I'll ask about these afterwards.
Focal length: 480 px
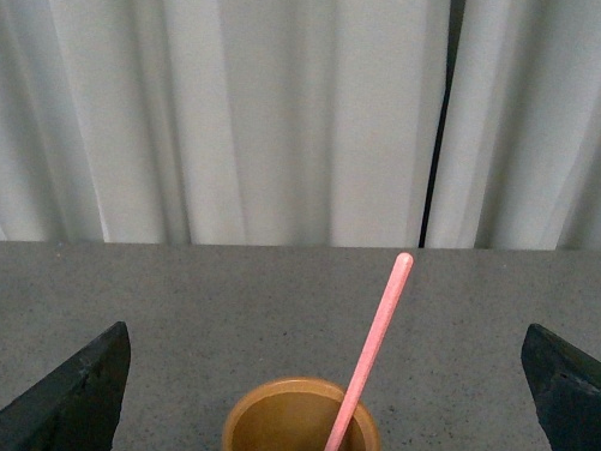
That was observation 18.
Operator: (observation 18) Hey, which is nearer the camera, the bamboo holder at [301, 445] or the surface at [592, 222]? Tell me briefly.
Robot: That would be the bamboo holder at [301, 445].
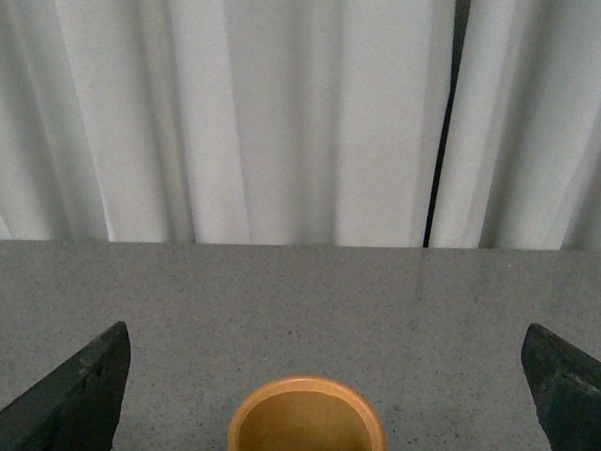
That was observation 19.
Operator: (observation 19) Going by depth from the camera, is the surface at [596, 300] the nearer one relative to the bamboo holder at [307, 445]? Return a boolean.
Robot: false
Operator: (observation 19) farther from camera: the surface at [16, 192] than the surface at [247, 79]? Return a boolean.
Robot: true
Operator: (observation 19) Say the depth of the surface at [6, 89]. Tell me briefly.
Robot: The surface at [6, 89] sits about 558 mm away.
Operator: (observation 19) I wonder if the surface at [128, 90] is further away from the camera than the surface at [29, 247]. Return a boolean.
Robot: false
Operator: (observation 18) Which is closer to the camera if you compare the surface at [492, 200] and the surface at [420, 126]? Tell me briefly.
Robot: Closer: the surface at [420, 126]
